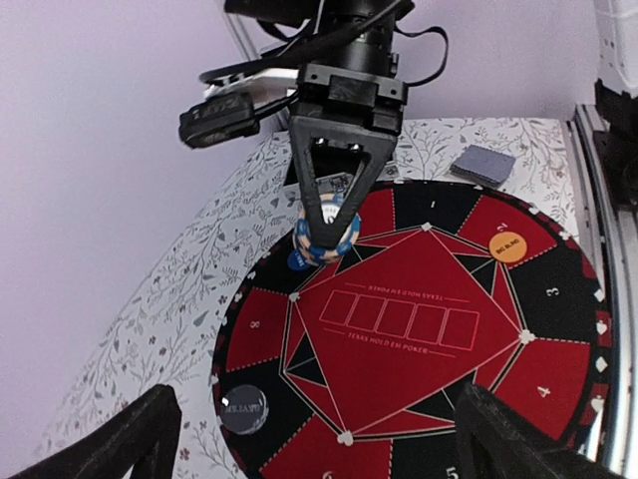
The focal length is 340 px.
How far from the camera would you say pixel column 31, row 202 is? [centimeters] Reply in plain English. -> The depth is 42.0 cm.
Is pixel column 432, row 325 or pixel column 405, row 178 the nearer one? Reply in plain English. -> Pixel column 432, row 325, by the look of it.
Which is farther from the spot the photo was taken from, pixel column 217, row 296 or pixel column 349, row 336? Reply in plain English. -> Probably pixel column 217, row 296.
